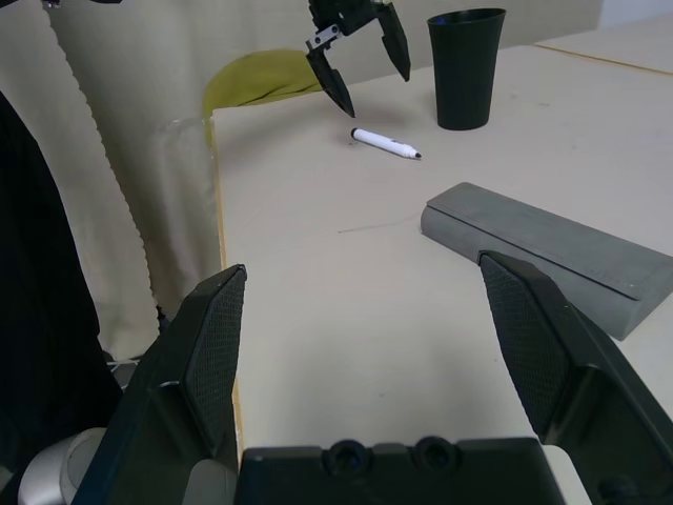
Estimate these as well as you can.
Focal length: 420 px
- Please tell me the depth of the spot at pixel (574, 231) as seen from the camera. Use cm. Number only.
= 26
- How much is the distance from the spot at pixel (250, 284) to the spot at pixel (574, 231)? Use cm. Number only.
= 23
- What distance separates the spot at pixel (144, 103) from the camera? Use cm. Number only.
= 100
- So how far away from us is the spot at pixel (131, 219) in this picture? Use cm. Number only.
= 109
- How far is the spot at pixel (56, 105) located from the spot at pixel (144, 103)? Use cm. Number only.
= 19
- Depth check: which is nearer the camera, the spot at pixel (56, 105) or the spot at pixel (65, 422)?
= spot at pixel (65, 422)
